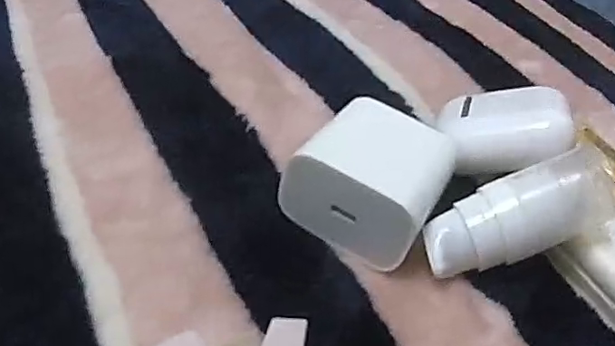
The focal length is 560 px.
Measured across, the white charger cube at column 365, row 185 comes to 4 centimeters.
